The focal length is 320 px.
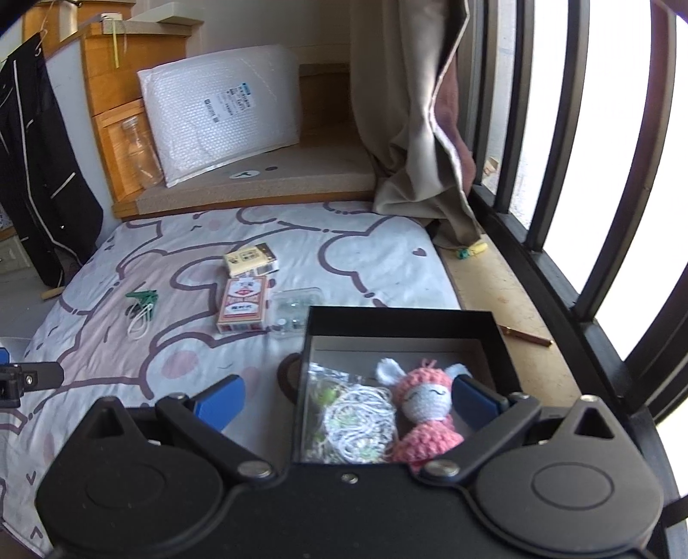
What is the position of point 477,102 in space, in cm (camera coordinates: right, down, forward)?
(25.0, -38.7, 50.9)

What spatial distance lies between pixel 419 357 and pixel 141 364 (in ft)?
1.125

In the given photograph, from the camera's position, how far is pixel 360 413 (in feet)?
0.898

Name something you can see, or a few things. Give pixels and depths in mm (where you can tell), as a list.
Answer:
- red card box (243, 303): 394 mm
- clear plastic case (296, 307)
- yellow card box (252, 258): 456 mm
- black box (400, 318): 330 mm
- pink crochet doll (425, 408): 263 mm

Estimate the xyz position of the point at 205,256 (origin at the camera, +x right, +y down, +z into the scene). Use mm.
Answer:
(-252, -72, 508)

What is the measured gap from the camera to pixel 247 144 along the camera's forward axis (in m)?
0.719

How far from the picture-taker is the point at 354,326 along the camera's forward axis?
336 mm

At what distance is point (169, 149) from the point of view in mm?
595

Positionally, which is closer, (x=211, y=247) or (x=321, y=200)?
(x=211, y=247)

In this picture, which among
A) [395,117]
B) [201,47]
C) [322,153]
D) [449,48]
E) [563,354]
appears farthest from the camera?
[201,47]

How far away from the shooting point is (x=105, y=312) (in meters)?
0.401

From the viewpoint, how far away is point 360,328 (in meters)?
0.339

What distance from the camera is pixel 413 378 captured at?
28.1 centimetres

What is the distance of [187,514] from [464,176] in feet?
2.027

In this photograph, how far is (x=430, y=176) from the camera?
535 mm

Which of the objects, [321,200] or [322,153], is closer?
[321,200]

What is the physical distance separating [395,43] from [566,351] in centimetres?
59.9

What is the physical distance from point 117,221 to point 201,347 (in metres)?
0.561
